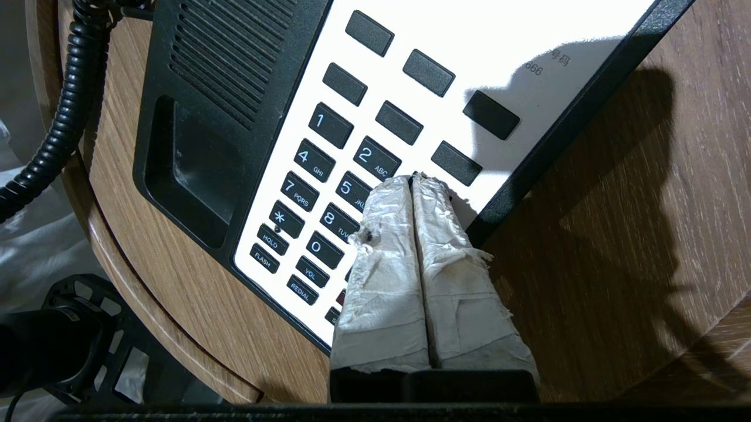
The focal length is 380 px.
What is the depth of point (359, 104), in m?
0.118
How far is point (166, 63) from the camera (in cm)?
14.8
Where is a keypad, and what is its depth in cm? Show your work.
Pixel: (374, 157)
Edges: (359, 147), (394, 172)
Apparent size = sqrt((394 - 359)**2 + (172 - 147)**2) = 43 px
Physical size ~ 1.4 cm
Depth = focal length * physical size / apparent size = 380 * 1.4 / 43 = 12.4 cm
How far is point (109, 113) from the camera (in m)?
0.224
